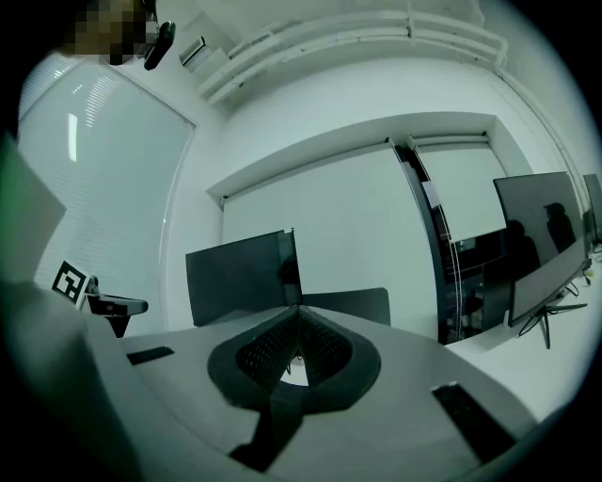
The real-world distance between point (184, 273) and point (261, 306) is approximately 71 centimeters.
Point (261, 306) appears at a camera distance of 39 centimeters.
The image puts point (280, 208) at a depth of 84 centimeters.
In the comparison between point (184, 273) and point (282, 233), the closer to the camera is point (282, 233).
